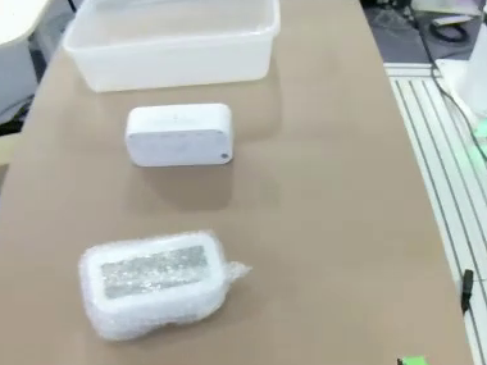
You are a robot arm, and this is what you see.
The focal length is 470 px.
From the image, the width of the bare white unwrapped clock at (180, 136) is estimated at 8.0 centimeters.
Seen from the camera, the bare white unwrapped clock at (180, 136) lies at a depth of 56.1 centimeters.
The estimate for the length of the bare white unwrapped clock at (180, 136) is 13.4 centimeters.
